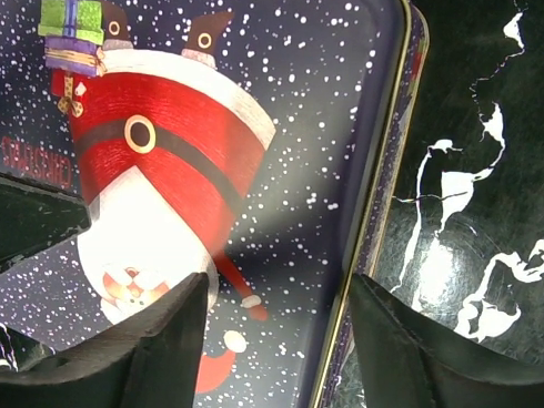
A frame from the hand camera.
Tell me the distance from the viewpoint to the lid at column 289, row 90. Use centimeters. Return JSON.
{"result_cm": 12.5}

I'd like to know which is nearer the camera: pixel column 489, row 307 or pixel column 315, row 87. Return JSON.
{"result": "pixel column 315, row 87"}

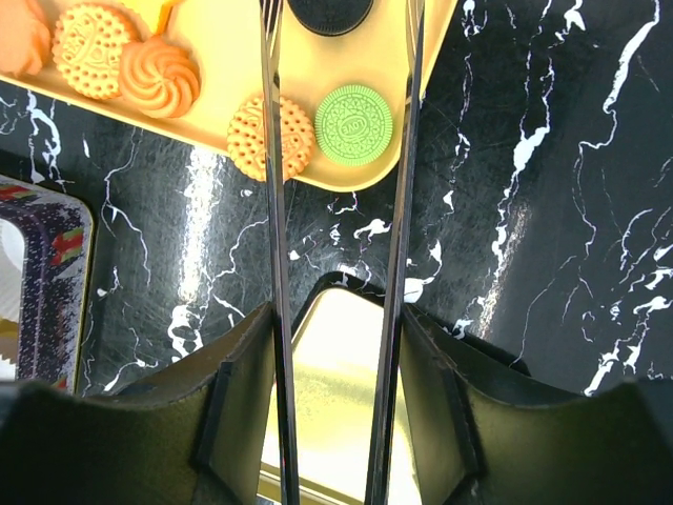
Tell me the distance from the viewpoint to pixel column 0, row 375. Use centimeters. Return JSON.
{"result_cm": 25.8}

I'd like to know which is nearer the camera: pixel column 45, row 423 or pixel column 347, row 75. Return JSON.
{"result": "pixel column 45, row 423"}

